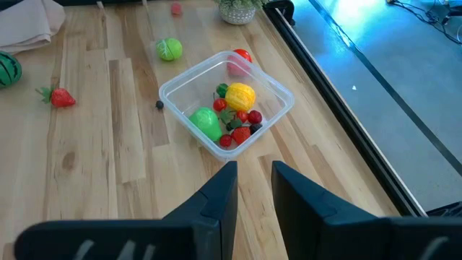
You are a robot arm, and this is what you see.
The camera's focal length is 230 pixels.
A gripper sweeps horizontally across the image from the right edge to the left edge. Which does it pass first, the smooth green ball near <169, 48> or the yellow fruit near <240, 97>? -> The yellow fruit.
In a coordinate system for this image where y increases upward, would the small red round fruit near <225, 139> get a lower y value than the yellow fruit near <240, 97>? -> Yes.
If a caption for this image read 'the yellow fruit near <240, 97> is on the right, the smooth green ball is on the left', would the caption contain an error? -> No.
